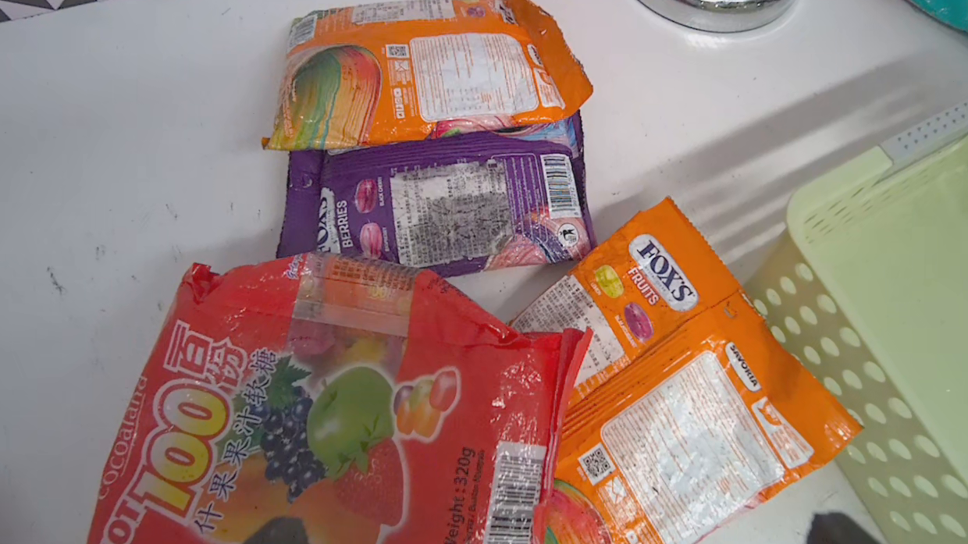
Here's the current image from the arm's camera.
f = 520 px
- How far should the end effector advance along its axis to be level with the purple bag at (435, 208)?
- Approx. 19.0 cm
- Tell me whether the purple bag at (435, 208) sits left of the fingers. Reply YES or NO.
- YES
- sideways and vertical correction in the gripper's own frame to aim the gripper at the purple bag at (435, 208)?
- Left 4.9 cm and down 2.8 cm
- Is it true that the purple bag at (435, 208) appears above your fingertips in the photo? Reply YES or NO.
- YES
